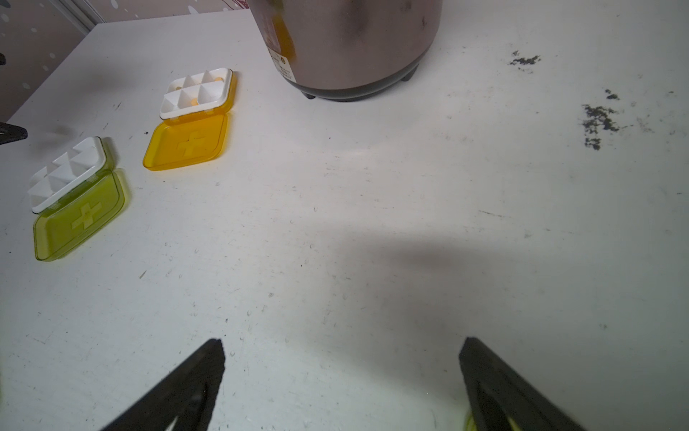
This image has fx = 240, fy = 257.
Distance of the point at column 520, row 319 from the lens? Approximately 6.4 inches.
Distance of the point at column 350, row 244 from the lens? Approximately 8.2 inches.
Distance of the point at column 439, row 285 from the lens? Approximately 7.1 inches.
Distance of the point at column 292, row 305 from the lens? Approximately 7.7 inches.
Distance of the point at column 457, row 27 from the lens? Approximately 11.6 inches.
